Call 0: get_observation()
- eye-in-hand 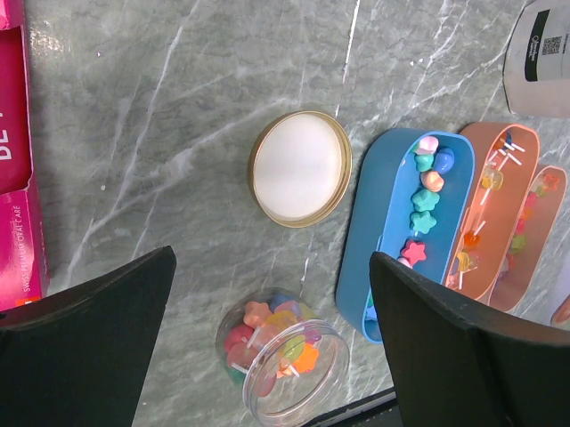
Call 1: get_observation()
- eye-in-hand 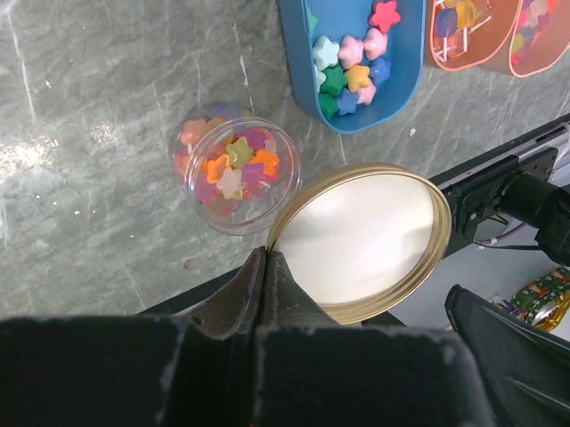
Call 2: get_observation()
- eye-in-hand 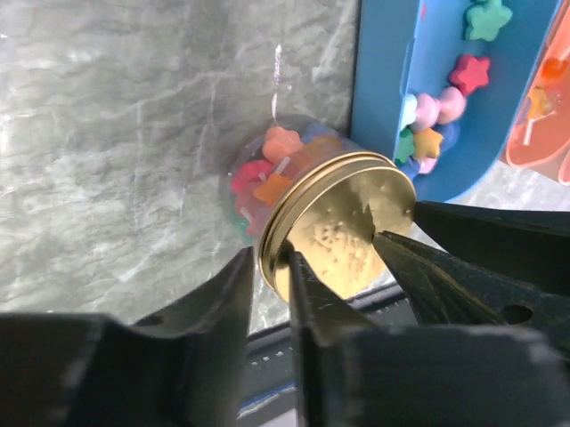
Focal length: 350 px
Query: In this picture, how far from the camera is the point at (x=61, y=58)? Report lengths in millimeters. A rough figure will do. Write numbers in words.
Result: One hundred twenty-eight millimetres.
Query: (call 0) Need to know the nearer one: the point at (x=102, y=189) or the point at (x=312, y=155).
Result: The point at (x=102, y=189).
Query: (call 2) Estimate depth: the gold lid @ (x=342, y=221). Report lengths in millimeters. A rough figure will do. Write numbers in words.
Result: One hundred fifty-four millimetres.
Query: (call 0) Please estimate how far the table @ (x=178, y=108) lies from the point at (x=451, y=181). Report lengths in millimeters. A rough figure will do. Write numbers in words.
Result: Two hundred forty-five millimetres.
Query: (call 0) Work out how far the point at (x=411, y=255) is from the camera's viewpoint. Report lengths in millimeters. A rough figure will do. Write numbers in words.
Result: Three hundred forty-one millimetres.
